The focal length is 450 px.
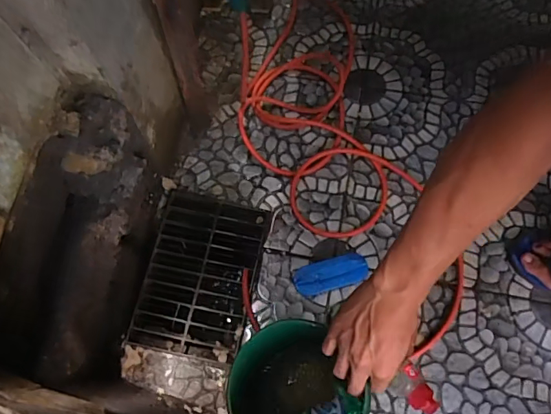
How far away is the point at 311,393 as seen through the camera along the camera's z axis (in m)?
0.680

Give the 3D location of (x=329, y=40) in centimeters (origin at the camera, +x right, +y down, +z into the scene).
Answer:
(12.5, -38.4, 104.4)

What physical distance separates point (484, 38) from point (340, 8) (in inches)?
13.16

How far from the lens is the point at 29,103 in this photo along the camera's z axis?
584 mm

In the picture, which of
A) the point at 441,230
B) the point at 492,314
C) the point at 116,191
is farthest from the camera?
the point at 492,314

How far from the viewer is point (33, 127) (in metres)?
0.596

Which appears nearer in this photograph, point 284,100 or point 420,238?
point 420,238

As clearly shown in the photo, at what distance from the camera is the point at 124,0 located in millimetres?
647

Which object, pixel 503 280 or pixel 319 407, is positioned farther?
pixel 503 280

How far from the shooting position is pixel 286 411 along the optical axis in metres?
0.668

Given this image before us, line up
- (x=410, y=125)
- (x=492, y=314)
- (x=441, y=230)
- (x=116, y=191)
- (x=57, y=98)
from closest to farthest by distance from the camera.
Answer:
(x=441, y=230) < (x=57, y=98) < (x=116, y=191) < (x=492, y=314) < (x=410, y=125)

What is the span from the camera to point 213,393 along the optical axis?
775mm

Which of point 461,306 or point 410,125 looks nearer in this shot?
point 461,306

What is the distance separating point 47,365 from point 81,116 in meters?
0.364

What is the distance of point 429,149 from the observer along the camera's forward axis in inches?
36.13

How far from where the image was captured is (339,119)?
97.2 cm

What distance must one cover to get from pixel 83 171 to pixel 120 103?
116mm

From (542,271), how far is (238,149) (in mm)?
619

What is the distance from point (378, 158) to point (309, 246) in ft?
0.744

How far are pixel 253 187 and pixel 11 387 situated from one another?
557mm

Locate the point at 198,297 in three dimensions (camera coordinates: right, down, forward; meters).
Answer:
(-0.144, 0.170, 0.844)

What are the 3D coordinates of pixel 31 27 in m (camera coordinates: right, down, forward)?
(-0.302, -0.222, 0.558)

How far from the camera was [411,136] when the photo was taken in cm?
94.2
